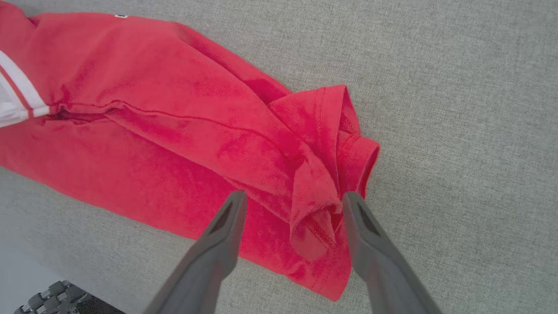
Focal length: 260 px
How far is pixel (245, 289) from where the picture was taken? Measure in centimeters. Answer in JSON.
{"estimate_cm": 18.3}
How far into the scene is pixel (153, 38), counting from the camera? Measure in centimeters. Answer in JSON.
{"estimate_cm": 18.8}
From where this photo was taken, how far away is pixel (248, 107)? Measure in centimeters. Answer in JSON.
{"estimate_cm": 16.7}
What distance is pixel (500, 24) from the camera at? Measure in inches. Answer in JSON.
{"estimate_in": 6.7}
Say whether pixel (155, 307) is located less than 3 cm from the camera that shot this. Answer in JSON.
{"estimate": false}
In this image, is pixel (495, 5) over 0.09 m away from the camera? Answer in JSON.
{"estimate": true}
